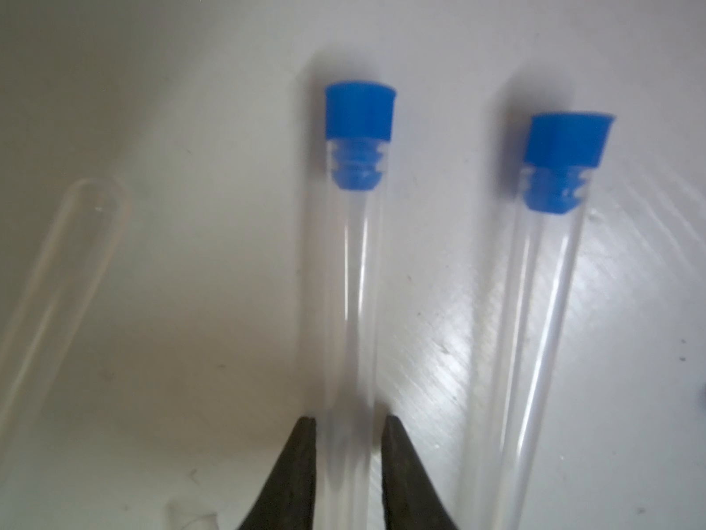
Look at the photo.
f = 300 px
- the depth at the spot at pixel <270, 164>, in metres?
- 0.079 m
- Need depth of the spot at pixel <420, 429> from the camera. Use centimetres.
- 9.8 cm
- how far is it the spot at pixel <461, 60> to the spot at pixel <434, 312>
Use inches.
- 2.4 in
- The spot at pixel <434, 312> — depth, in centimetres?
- 8.8 cm
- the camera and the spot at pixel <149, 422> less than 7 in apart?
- yes
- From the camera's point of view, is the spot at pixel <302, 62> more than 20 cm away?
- no
